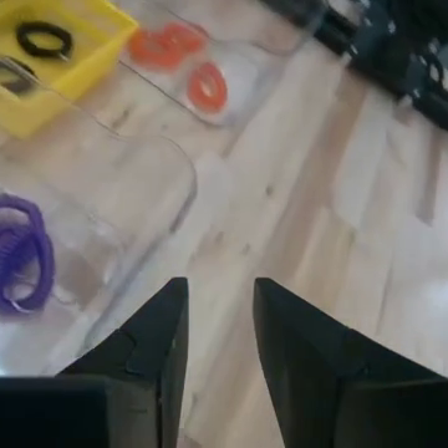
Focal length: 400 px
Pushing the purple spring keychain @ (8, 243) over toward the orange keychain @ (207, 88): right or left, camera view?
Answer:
right
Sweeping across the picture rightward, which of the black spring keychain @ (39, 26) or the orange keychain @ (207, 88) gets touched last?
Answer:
the orange keychain
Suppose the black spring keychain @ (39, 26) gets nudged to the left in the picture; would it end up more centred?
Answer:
no
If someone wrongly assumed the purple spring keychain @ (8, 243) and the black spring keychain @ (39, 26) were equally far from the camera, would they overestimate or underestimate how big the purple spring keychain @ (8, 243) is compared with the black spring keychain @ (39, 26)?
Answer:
overestimate
